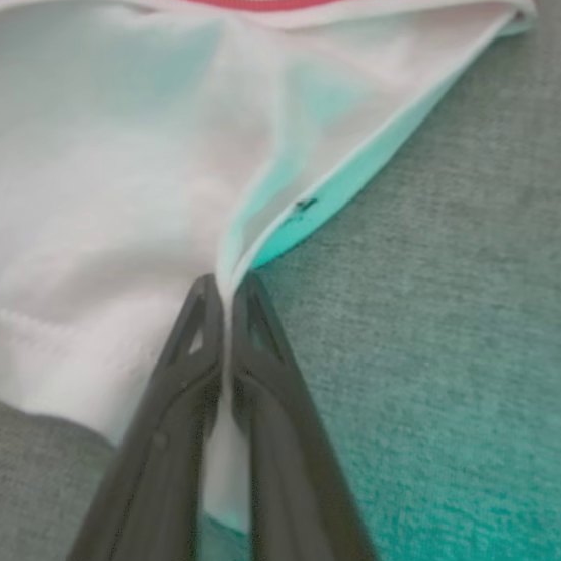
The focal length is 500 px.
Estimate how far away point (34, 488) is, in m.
0.093
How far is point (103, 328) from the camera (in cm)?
9.5
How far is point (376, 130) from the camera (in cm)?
9.6
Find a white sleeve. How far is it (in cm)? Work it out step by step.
Location: (58, 188)
Endpoints: (27, 6), (281, 251)
Apparent span = sqrt((281 - 27)**2 + (251 - 6)**2) = 353 px
Physical span ~ 7.1 cm
Depth = focal length * physical span / apparent span = 500 * 7.1 / 353 = 10.1 cm
